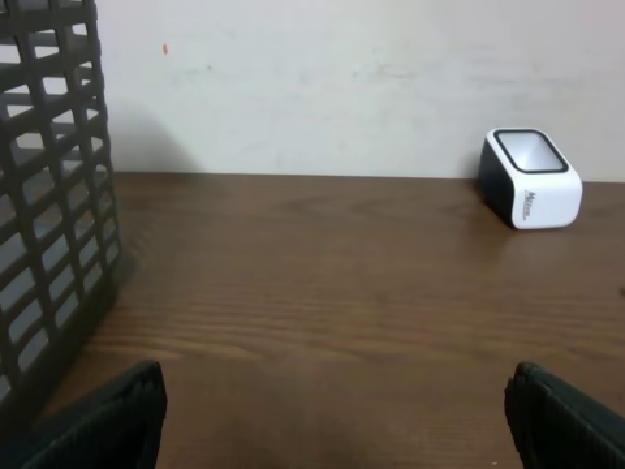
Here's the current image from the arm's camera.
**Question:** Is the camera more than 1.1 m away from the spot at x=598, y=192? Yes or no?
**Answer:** no

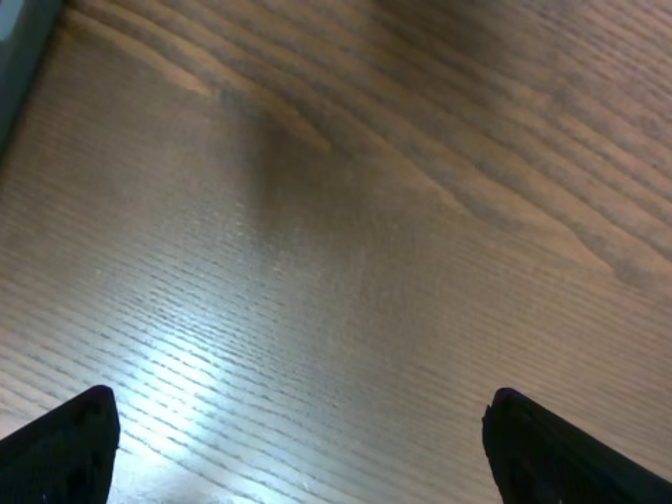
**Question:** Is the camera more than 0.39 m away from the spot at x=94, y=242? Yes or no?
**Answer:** no

